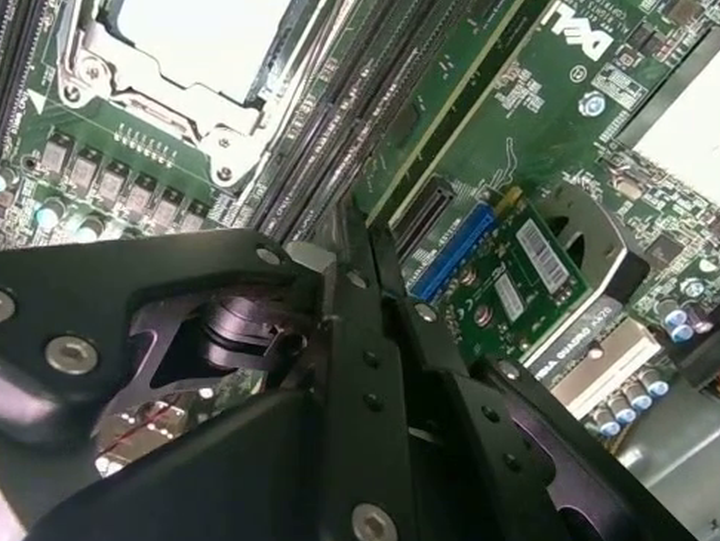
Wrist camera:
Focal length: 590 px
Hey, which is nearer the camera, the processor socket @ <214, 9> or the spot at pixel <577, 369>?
The processor socket @ <214, 9>.
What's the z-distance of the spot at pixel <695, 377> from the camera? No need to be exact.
Roughly 23 centimetres from the viewpoint.
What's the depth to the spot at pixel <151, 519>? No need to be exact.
Its depth is about 6 centimetres.
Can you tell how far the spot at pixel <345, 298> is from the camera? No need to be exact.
That's 13 centimetres.
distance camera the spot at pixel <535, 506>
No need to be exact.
Estimated at 8 centimetres.
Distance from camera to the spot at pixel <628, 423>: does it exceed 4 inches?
Yes
